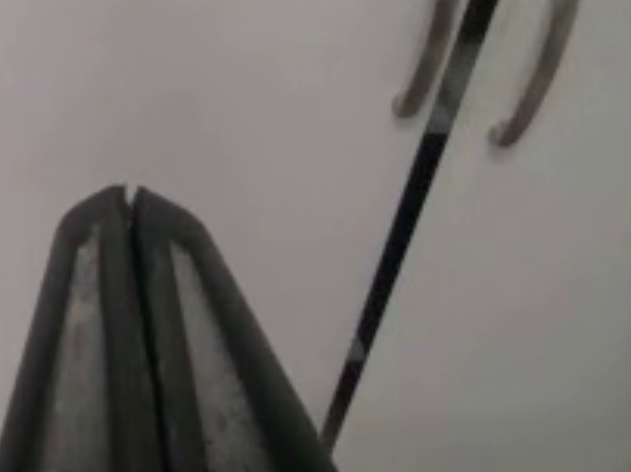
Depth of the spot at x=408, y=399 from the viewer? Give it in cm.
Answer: 67.3
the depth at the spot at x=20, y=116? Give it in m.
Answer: 0.445
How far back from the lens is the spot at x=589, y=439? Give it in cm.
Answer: 74.8
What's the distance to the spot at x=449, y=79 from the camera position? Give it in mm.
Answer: 505
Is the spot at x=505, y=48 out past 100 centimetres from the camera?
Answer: no
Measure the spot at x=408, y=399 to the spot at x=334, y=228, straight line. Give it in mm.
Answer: 166
